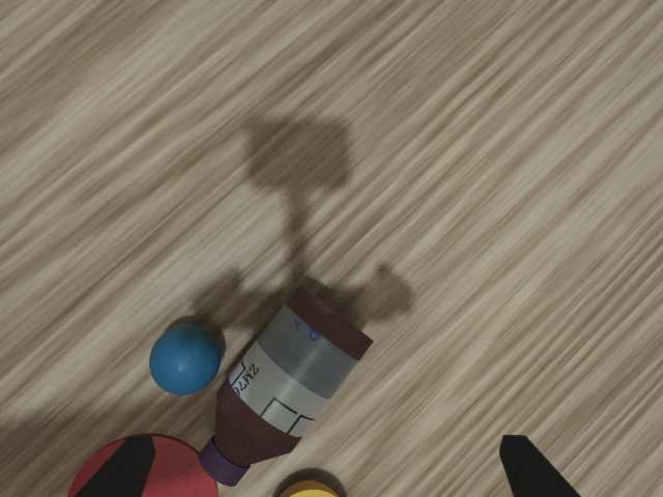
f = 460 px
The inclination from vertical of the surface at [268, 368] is 52 degrees.
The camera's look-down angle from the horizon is 80 degrees.
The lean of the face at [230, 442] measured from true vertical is 48 degrees.
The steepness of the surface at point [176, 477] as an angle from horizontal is 0 degrees.
